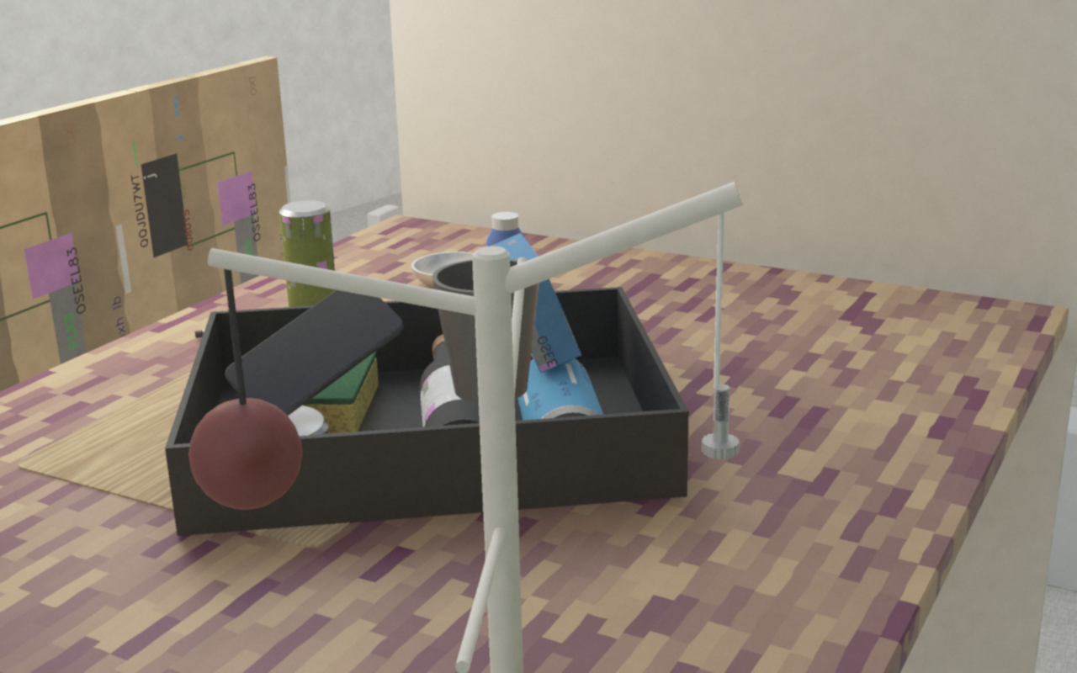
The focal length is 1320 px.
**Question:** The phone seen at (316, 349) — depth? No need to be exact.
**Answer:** The camera is 1138 millimeters from the phone seen at (316, 349).

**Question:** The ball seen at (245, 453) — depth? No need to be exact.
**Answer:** The camera is 675 millimeters from the ball seen at (245, 453).

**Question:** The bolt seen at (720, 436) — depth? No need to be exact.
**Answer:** The camera is 671 millimeters from the bolt seen at (720, 436).

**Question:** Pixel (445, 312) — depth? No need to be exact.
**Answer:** The camera is 829 millimeters from pixel (445, 312).

